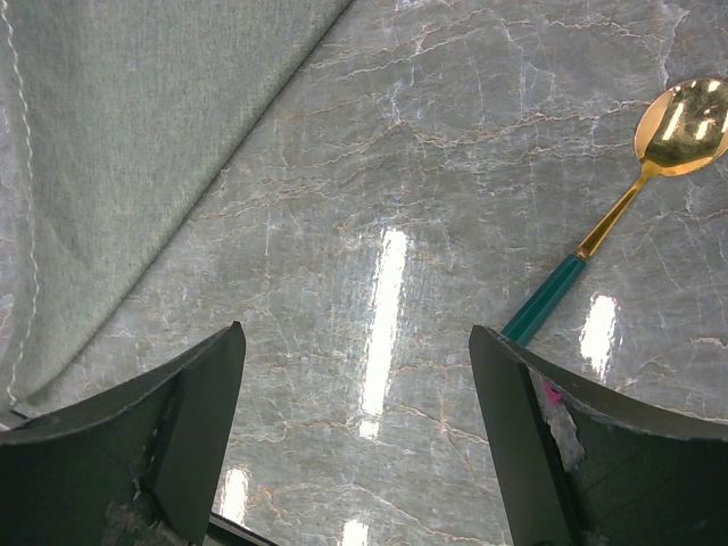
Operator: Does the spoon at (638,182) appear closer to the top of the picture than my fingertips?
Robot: Yes.
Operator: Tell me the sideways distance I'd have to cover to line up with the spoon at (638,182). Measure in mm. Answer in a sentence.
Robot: Centering the tool tip on the spoon at (638,182) calls for a sideways translation of 149 millimetres right.
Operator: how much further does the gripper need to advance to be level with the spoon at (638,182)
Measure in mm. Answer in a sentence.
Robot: The approach depth from the fingertips to the spoon at (638,182) is about 107 millimetres.
